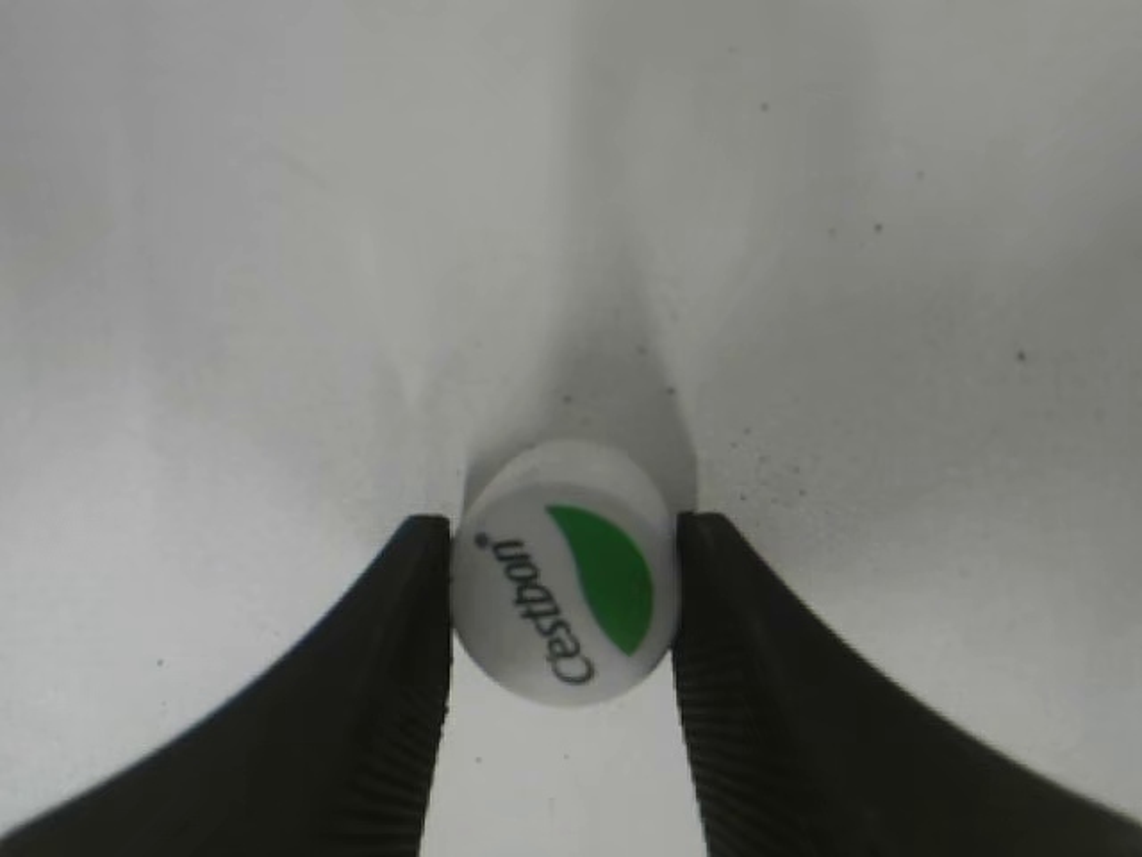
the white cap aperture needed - 2.8 cm
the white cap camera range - 10.9 cm
